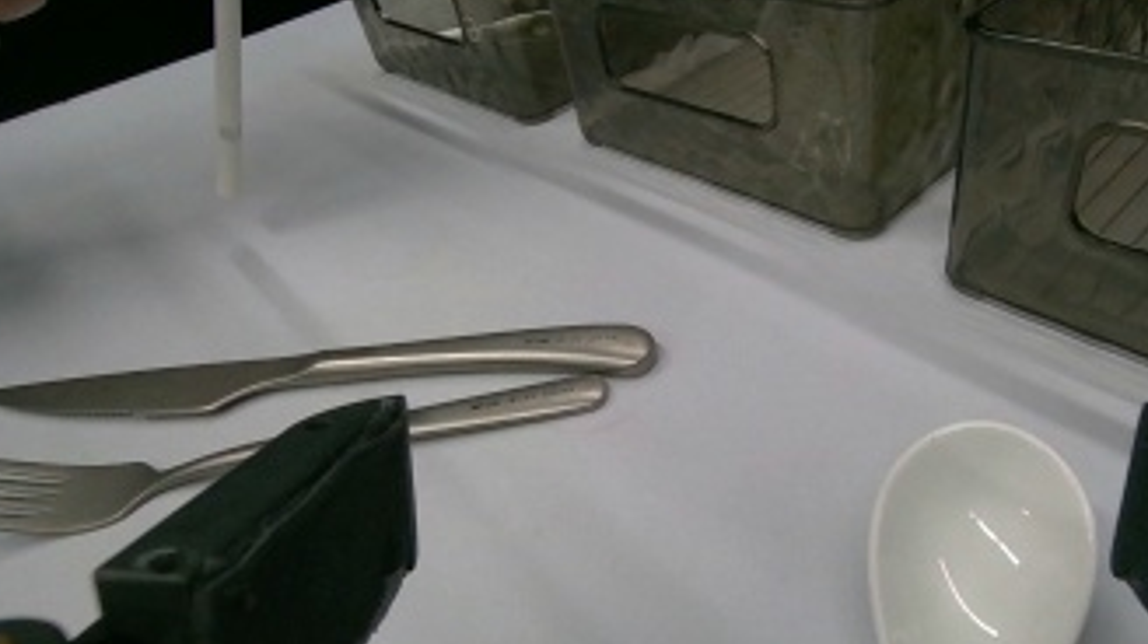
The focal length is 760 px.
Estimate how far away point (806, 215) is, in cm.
25.9
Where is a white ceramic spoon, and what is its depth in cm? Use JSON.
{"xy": [981, 523], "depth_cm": 15.3}
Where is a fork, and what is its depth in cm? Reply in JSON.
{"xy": [22, 498], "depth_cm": 21.3}
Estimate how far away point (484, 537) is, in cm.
18.6
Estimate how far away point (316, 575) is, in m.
0.07
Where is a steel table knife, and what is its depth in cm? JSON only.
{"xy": [607, 348], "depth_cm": 22.3}
